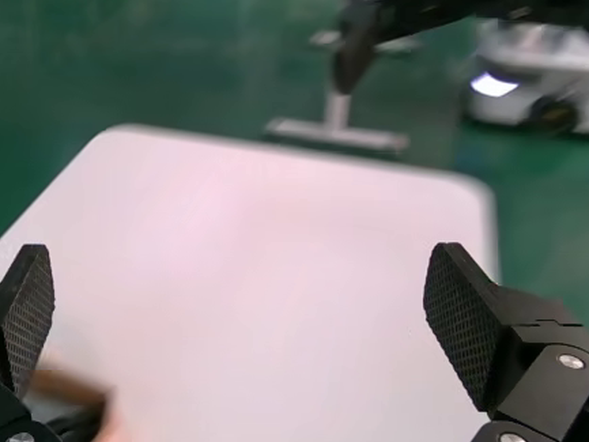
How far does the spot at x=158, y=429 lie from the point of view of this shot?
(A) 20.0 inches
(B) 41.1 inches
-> A
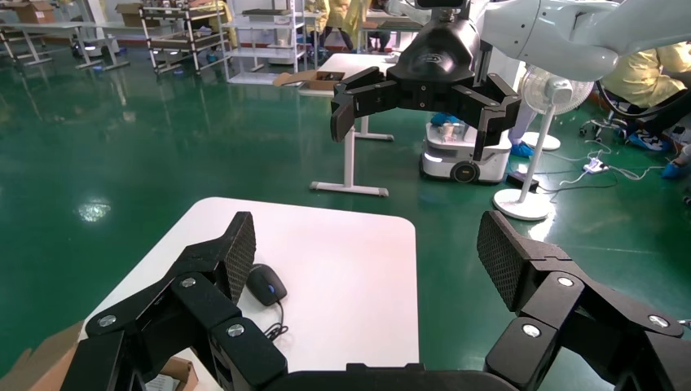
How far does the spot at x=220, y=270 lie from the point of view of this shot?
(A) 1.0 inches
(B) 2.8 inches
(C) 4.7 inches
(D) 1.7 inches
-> C
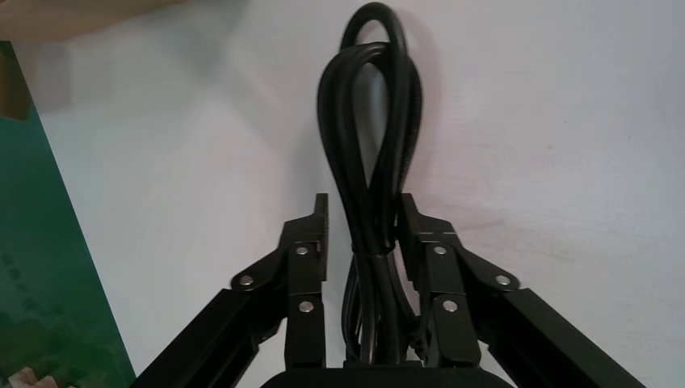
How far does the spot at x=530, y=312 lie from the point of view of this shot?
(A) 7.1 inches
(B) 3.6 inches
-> B
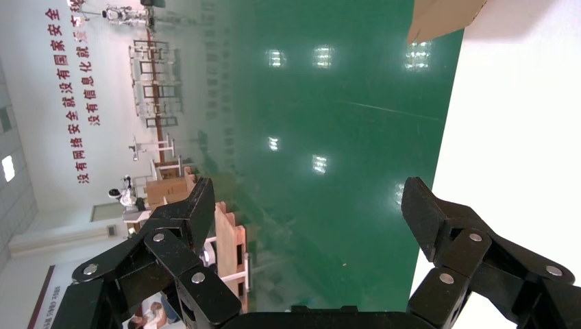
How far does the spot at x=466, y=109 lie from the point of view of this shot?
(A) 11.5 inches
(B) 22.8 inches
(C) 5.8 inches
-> A
